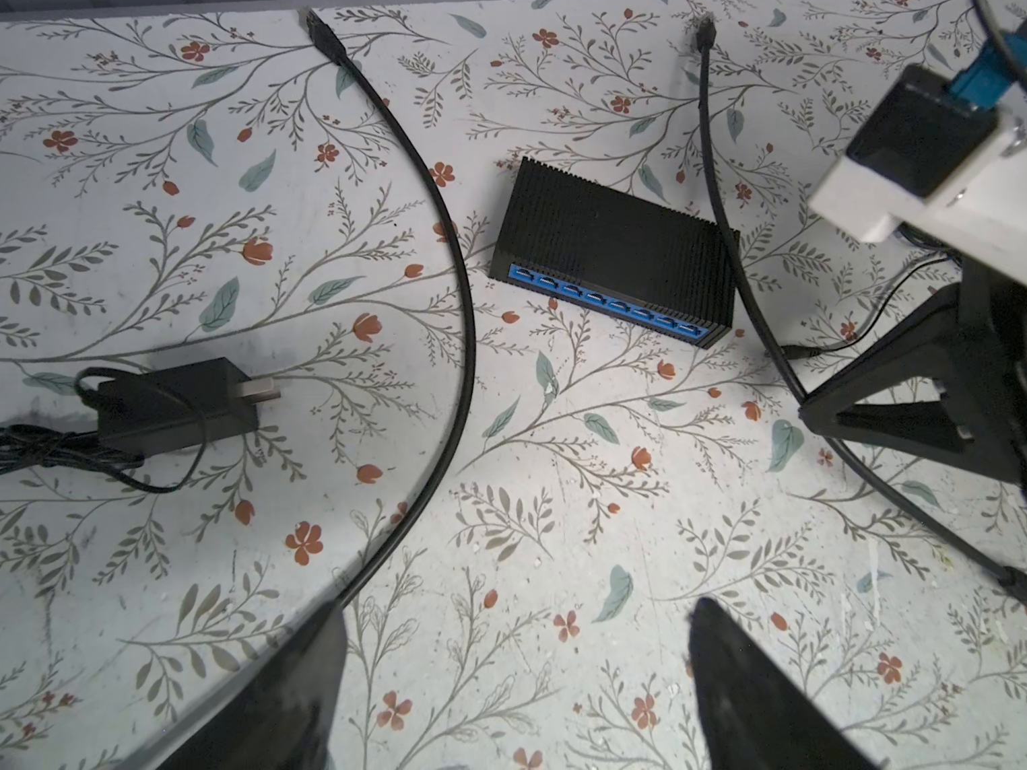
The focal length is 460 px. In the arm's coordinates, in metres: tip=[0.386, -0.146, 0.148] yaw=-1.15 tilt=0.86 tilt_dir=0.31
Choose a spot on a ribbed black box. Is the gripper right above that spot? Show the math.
Ribbed black box: pixel (591, 246)
Where the gripper would land: (477, 593)
Gap right in the picture: about 0.059 m
Gap up in the picture: about 0.170 m
Picture right, in the arm's axes = (cos(yaw), sin(yaw)) = (cos(-1.15), sin(-1.15)) = (0.408, -0.913)
Picture up, in the arm's axes = (-sin(yaw), cos(yaw)) = (0.913, 0.408)
Move = gap right * picture right + gap up * picture up = 0.059 * (0.408, -0.913) + 0.170 * (0.913, 0.408) = (0.179, 0.015) m
New position = tip + move = (0.386, -0.146) + (0.179, 0.015) = (0.565, -0.131) m
Distance to move = sqrt(0.179^2 + 0.015^2) = 0.180 m
Lined up (within 0.02 m)? 0.180 >= 0.02, so no
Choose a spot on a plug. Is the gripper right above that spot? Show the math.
Plug: pixel (147, 423)
Where the gripper would land: (477, 593)
Gap right in the picture: about -0.141 m
Gap up in the picture: about 0.063 m
Picture right, in the arm's axes = (cos(yaw), sin(yaw)) = (cos(-1.15), sin(-1.15)) = (0.408, -0.913)
Picture up, in the arm's axes = (-sin(yaw), cos(yaw)) = (0.913, 0.408)
Move = gap right * picture right + gap up * picture up = -0.141 * (0.408, -0.913) + 0.063 * (0.913, 0.408) = (0.000, 0.154) m
New position = tip + move = (0.386, -0.146) + (0.000, 0.154) = (0.386, 0.008) m
Distance to move = sqrt(0.000^2 + 0.154^2) = 0.154 m
Lined up (within 0.02 m)? 0.154 >= 0.02, so no
